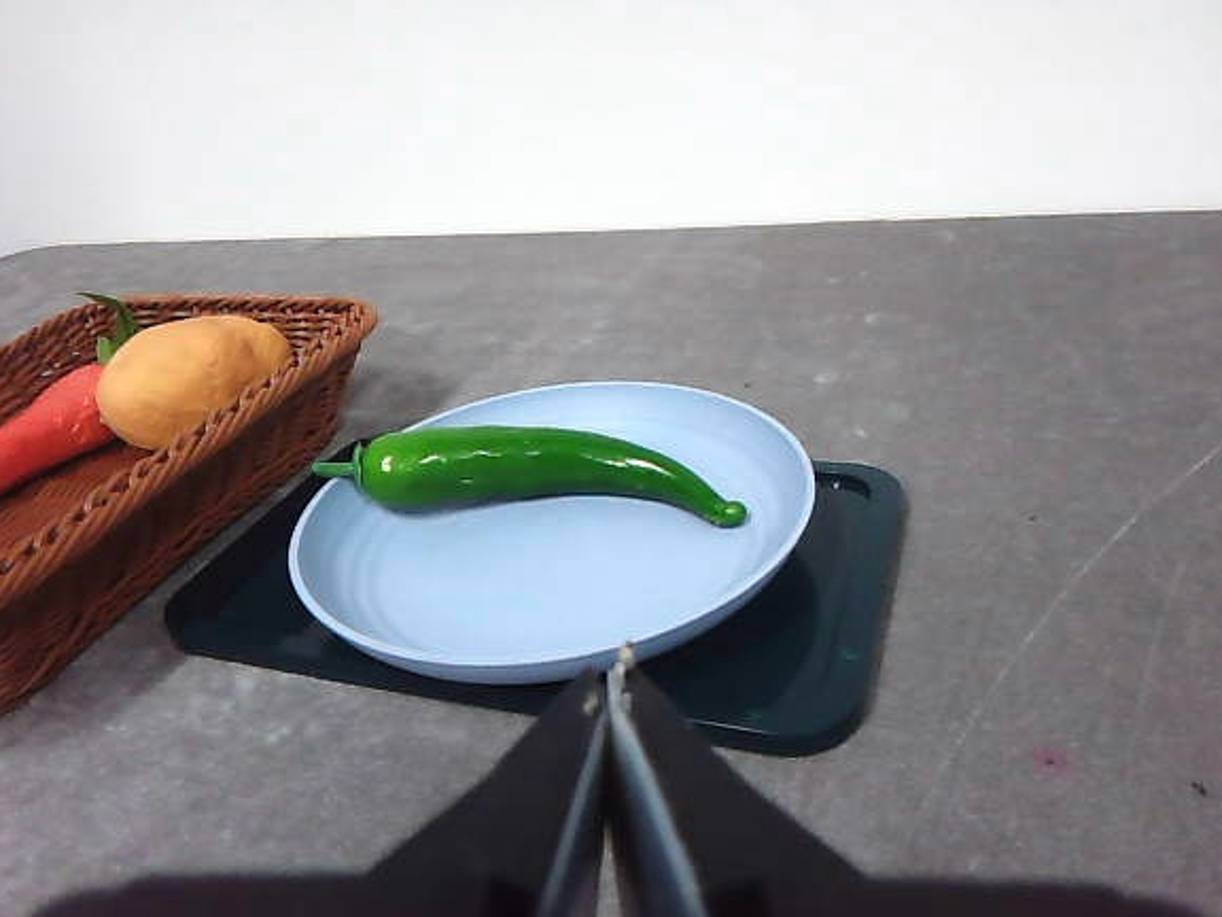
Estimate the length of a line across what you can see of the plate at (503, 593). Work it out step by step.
True span ≈ 19.0 cm
Edges: (295, 588), (813, 477)
Span in the image = √((813 - 295)² + (588 - 477)²) = 530 px
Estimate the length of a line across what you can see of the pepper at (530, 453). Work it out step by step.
True span ≈ 3.0 cm
Edges: (529, 498), (532, 428)
Span in the image = √((532 - 529)² + (498 - 428)²) = 70 px
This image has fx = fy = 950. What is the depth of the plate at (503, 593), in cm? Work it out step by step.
Distance = focal length · true span / span in the image = 950 · 19.0 / 530 = 34.1 cm
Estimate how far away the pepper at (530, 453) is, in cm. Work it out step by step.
Distance = focal length · true span / span in the image = 950 · 3.0 / 70 = 40.7 cm
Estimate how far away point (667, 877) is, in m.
0.087
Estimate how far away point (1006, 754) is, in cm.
27.4
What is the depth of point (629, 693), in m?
0.119
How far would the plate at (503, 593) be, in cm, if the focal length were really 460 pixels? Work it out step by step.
Distance = focal length · true span / span in the image = 460 · 19.0 / 530 = 16.5 cm
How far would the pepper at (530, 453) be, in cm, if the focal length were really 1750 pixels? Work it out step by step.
Distance = focal length · true span / span in the image = 1750 · 3.0 / 70 = 75.0 cm
